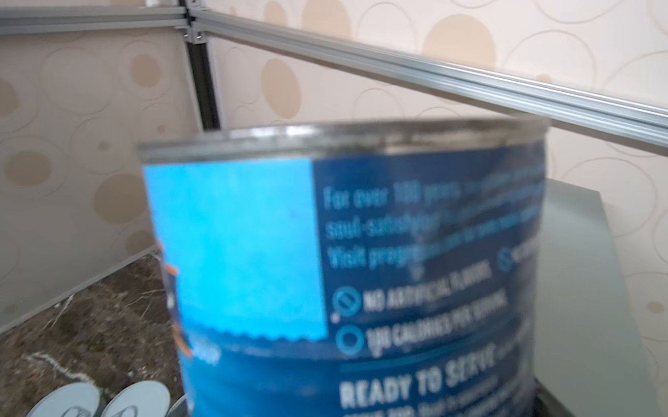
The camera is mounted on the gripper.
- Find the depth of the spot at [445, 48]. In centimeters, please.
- around 42.7 centimeters
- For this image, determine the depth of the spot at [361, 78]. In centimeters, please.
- around 53.3 centimeters
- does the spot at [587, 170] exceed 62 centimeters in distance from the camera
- no
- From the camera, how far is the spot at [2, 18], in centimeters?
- around 51.9 centimeters
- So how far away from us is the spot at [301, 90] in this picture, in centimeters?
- around 62.5 centimeters
